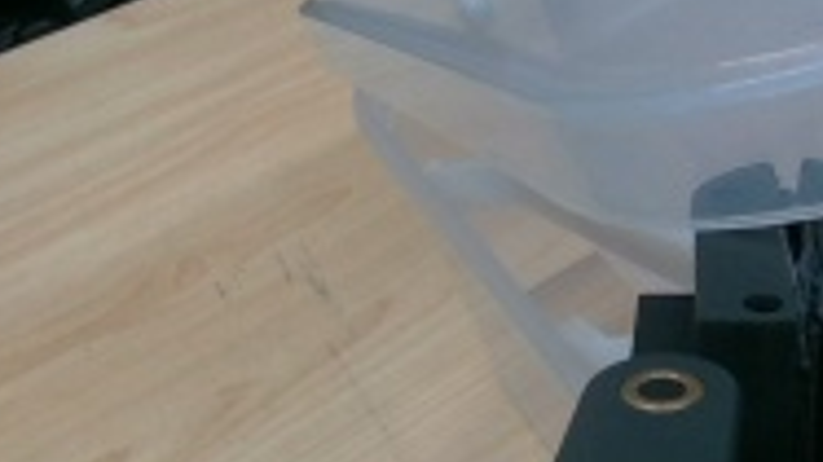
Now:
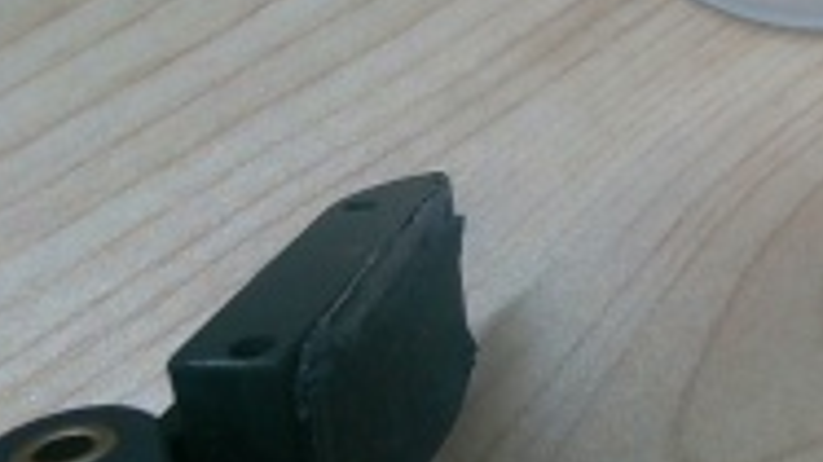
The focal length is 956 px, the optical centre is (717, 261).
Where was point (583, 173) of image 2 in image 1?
out of view
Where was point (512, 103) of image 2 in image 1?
out of view
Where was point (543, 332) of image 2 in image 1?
out of view
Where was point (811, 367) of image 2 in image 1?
out of view
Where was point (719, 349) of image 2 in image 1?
out of view
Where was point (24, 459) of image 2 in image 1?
on the gripper
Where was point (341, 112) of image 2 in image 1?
out of view
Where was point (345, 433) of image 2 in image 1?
on the gripper
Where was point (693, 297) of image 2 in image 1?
out of view
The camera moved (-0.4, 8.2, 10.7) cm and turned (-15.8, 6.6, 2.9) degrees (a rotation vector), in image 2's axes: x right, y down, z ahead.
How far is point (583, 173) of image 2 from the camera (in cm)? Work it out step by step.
Match in image 1: out of view, so can't triangulate
Depth by eye: about 11.5 cm
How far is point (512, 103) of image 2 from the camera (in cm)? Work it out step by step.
Match in image 1: out of view, so can't triangulate
Depth by eye: about 11.9 cm
